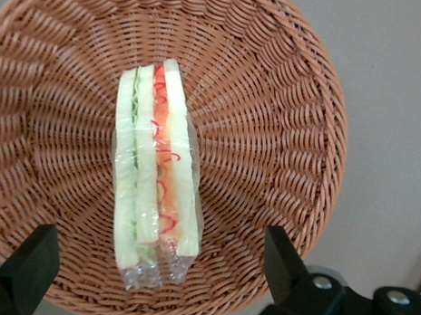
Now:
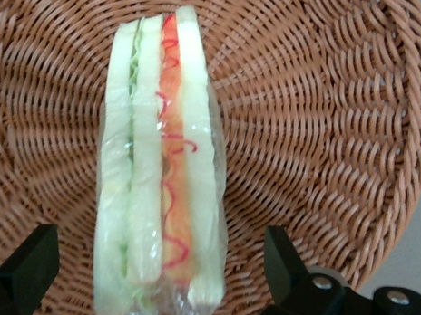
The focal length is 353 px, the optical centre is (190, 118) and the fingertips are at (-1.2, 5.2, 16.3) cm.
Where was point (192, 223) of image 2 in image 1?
[177, 205]
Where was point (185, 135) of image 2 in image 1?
[172, 149]
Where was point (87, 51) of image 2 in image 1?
[98, 90]
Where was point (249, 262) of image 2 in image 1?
[222, 250]
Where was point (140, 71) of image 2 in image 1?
[139, 106]
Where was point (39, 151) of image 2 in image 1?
[59, 166]
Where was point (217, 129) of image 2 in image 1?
[194, 145]
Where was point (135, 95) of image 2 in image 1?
[137, 123]
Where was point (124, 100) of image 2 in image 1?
[129, 126]
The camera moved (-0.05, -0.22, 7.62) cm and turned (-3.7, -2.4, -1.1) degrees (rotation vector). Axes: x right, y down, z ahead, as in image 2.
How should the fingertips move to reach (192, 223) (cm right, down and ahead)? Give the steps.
Match in image 1: (177, 205)
Lens distortion: small
Without the rotation = (177, 205) rotated by (3.7, 2.4, 1.1) degrees = (190, 181)
Shift in y = 181 - 223 = -42 px
Pixels from centre = 181 - 118 = 63 px
Depth = (focal length * move down - pixels from centre * move ahead) / shift = (353 * (-0.22) - 63 * 7.62) / (-42) = (-77.66 - 480.06) / (-42) = -557.72 / (-42) = 13.3 cm
Right of the camera = (x - centre x) * depth / focal length = (192 - 190) * 13.3 / 353 = 0.1 cm
Down from the camera = (y - centre y) * depth / focal length = (223 - 118) * 13.3 / 353 = 4.0 cm
From the fingertips = (right, down, depth) - fingertips = (0.1, 4.0, 13.3) - (-1.2, 5.2, 16.3) = (1.3, -1.2, -3.0) cm
Between the fingers? maybe
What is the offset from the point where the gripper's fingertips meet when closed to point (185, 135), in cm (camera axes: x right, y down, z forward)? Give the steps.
Match in image 1: (172, 149)
Lens distortion: small
Without the rotation = (172, 149) rotated by (3.7, 2.4, 1.1) degrees = (186, 126)
Shift in y = 126 - 135 = -9 px, too small to triangulate
Estimated depth: about 14.6 cm
Right of the camera = (x - centre x) * depth / focal length = (185 - 190) * 14.6 / 353 = -0.2 cm
Down from the camera = (y - centre y) * depth / focal length = (135 - 118) * 14.6 / 353 = 0.7 cm
From the fingertips = (right, down, depth) - fingertips = (-0.2, 0.7, 14.6) - (-1.2, 5.2, 16.3) = (1.0, -4.5, -1.7) cm
Between the fingers? no
